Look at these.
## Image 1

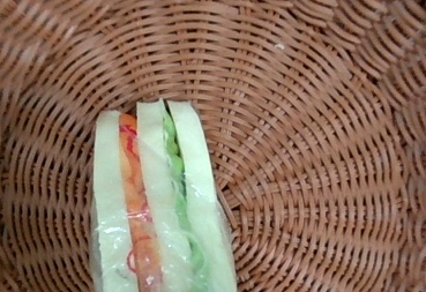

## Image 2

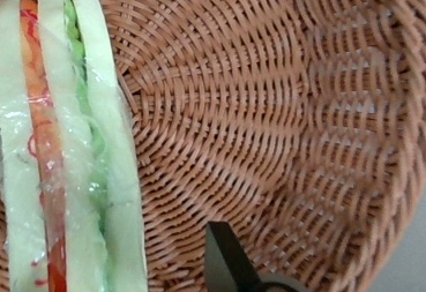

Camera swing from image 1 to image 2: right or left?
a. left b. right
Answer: b. right
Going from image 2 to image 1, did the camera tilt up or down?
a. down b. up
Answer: b. up
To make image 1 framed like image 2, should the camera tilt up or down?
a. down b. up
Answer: a. down
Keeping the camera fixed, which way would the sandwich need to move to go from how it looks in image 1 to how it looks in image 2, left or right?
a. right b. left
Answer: b. left
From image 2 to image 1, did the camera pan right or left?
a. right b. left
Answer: b. left
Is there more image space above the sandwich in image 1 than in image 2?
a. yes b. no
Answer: a. yes
